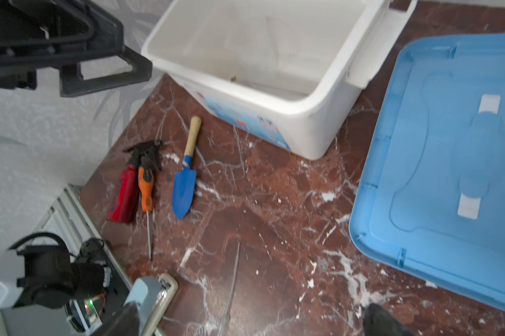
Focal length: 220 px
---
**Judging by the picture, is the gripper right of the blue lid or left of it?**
Left.

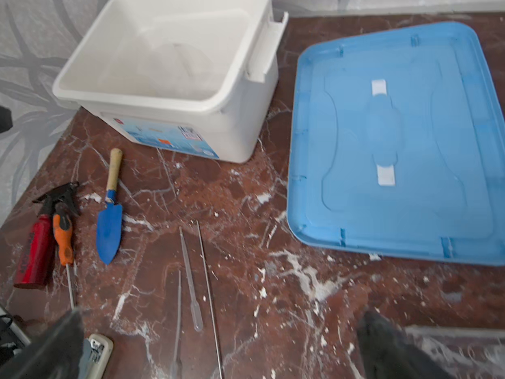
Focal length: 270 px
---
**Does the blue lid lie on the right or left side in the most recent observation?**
Right.

